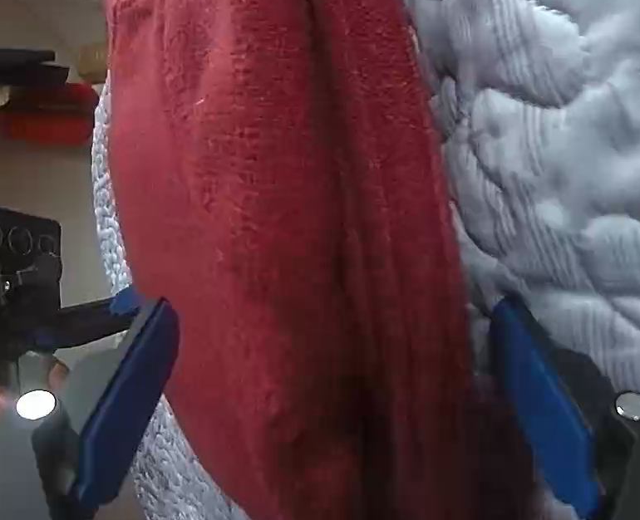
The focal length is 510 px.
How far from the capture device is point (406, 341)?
0.110 m

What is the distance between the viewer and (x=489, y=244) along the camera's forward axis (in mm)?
105

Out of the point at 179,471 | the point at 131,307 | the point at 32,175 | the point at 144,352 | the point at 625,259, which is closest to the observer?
the point at 625,259

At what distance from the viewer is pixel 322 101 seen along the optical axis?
4.24 inches

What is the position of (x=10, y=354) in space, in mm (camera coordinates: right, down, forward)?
(-231, 80, 329)

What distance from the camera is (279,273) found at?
11.1 centimetres

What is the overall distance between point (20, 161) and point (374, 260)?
8.217ft

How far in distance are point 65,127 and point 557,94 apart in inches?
94.36

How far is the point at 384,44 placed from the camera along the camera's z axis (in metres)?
0.102

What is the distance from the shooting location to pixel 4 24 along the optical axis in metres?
1.991

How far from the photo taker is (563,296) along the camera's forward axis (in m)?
0.090

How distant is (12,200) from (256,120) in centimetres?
246.1

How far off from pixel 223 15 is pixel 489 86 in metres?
0.062

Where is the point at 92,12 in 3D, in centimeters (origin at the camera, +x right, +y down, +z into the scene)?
(-125.0, -128.5, 231.5)

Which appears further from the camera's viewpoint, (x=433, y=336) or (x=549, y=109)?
(x=433, y=336)

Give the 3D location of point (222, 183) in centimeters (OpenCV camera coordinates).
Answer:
(-2.2, -1.7, 11.5)

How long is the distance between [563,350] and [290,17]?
0.089 meters

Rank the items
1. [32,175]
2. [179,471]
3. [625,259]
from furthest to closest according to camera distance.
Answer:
[32,175] > [179,471] > [625,259]

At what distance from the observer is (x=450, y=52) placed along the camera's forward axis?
100mm

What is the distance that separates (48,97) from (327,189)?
2.288 m

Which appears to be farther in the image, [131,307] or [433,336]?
[131,307]

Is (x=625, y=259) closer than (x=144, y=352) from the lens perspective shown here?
Yes

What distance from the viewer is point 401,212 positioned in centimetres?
10.6
